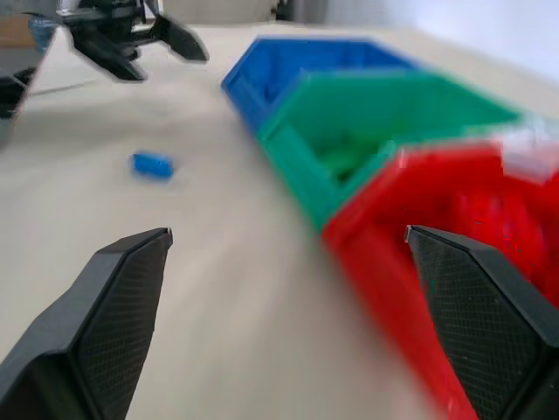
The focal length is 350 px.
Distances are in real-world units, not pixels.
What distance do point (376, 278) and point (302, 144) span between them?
0.376ft

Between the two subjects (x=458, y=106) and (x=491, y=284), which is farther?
(x=458, y=106)

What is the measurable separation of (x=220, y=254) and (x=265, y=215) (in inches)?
1.89

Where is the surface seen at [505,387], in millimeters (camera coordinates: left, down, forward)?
(-42, 32, 62)

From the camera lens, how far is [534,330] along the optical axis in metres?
0.056

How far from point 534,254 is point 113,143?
1.034 feet

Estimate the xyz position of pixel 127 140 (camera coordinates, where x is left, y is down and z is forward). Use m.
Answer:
(0.134, -0.063, 0.313)

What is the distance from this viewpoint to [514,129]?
215mm

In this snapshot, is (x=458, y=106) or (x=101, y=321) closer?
(x=101, y=321)

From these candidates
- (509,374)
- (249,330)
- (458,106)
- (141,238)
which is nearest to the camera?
(509,374)

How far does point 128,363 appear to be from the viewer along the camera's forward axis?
0.232 ft

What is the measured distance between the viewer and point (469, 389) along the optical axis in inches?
2.84

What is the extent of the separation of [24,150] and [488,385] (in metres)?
0.346

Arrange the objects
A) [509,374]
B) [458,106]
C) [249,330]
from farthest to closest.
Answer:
[458,106]
[249,330]
[509,374]

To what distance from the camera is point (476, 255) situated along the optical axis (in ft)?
0.239

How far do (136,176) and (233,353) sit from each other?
168mm

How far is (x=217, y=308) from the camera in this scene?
0.625ft

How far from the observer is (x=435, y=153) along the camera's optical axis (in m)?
0.181

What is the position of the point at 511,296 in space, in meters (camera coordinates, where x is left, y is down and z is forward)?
(-0.043, 0.016, 0.063)

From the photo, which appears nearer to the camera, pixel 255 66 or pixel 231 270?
pixel 231 270

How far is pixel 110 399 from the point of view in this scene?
0.210 feet

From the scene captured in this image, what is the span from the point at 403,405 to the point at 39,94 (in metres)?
0.435

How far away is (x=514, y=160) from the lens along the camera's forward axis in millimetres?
203
